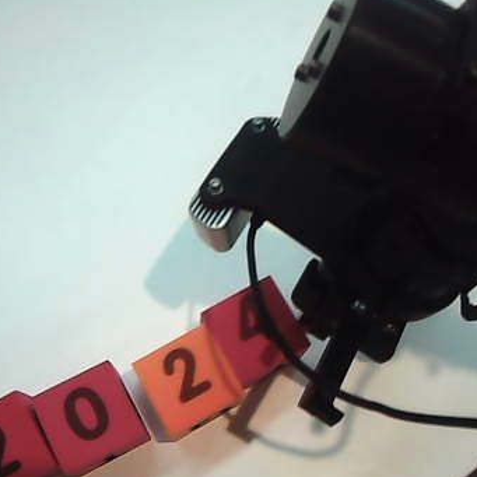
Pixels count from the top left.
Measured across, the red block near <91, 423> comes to 5 cm.
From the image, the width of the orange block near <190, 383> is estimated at 5 cm.
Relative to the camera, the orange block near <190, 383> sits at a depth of 38 cm.
